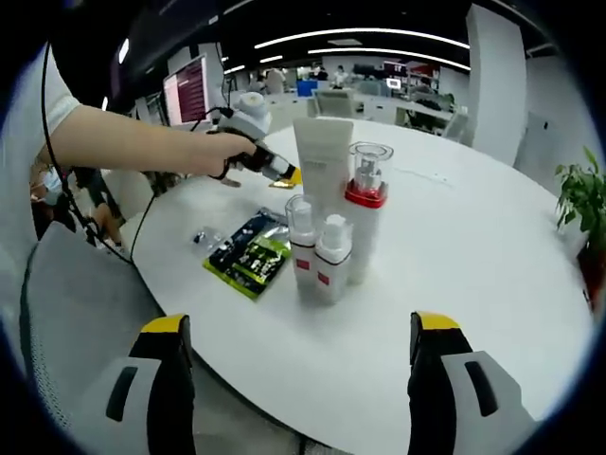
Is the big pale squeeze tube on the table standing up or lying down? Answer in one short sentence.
It is standing upright.
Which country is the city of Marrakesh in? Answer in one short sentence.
Marrakesh is in Morocco.
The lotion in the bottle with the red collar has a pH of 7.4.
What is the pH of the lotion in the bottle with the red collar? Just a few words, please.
A pH of 7.4
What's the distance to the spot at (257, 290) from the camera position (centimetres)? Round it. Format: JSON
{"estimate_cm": 25}
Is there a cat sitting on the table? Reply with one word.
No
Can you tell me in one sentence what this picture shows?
A wide-angle view of an office shows white bottles, a tube and shiny packets on a white table, with a person's arm reaching in holding a dark device.
